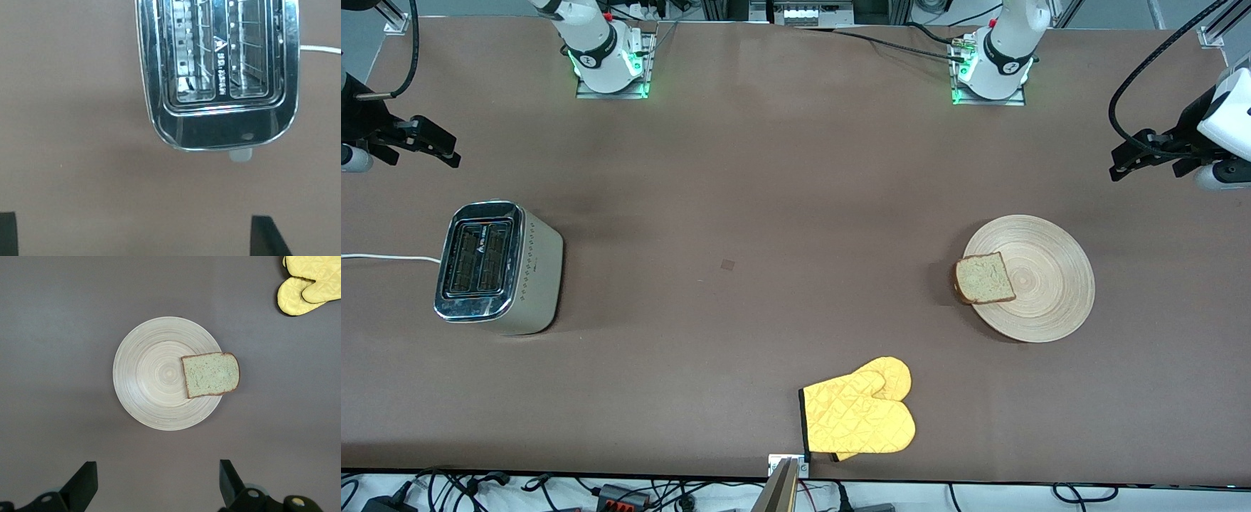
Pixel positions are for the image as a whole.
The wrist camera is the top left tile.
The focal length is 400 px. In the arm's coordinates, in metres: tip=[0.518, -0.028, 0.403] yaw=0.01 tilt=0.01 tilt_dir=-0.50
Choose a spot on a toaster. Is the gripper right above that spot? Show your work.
Toaster: at (214, 16)
Going straight down, the gripper lands at: (148, 112)
Offset right in the picture ≈ 0.065 m
Offset up in the picture ≈ 0.091 m
Picture right, in the arm's axes = (cos(yaw), sin(yaw)) = (cos(0.01), sin(0.01)) = (1.000, 0.010)
Picture up, in the arm's axes = (-sin(yaw), cos(yaw)) = (-0.010, 1.000)
Move = offset right × picture right + offset up × picture up = 0.065 × (1.000, 0.010) + 0.091 × (-0.010, 1.000) = (0.064, 0.092) m
New position = tip + move = (0.518, -0.028) + (0.064, 0.092) = (0.582, 0.064) m
Length of the move = √(0.064² + 0.092²) = 0.112 m
Lined up (within 0.02 m)? 0.112 ≥ 0.02, so no
